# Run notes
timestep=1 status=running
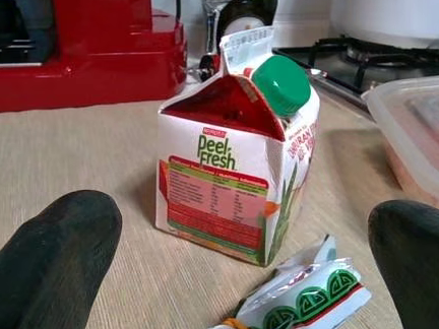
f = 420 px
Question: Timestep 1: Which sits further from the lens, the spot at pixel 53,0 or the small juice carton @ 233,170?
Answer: The spot at pixel 53,0.

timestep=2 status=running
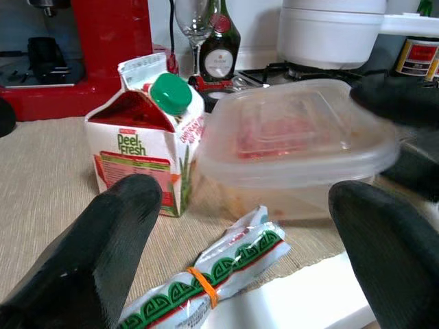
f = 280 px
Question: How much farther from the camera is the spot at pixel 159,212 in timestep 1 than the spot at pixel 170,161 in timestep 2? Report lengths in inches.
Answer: 1.4 inches.

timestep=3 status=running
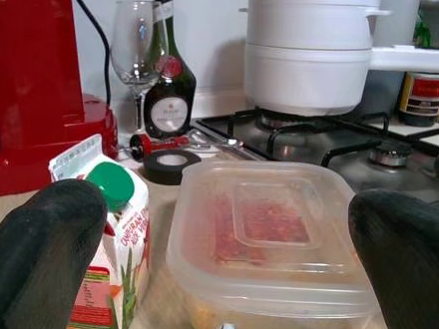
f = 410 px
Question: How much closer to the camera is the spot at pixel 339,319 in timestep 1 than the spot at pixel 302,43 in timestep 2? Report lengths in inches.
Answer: 14.1 inches.

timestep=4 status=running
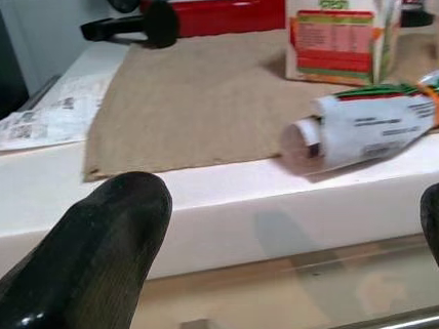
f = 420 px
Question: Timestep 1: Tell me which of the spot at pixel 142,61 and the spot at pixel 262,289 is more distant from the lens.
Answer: The spot at pixel 142,61.

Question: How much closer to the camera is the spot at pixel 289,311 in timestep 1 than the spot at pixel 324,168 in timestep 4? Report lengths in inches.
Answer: 1.0 inches.

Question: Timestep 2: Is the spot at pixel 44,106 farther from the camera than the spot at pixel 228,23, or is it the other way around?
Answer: The spot at pixel 228,23.

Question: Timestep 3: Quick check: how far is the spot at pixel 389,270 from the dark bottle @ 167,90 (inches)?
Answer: 20.6 inches.

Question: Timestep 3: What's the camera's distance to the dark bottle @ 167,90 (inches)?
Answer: 22.8 inches.

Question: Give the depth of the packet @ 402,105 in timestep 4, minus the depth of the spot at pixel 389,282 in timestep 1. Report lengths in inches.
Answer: 3.6 inches.

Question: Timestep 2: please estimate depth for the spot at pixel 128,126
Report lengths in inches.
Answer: 7.4 inches.

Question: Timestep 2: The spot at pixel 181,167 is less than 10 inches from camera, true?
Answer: Yes.

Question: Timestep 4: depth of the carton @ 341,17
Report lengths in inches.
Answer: 10.7 inches.

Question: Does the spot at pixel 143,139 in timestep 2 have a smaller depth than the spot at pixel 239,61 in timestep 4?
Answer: Yes.

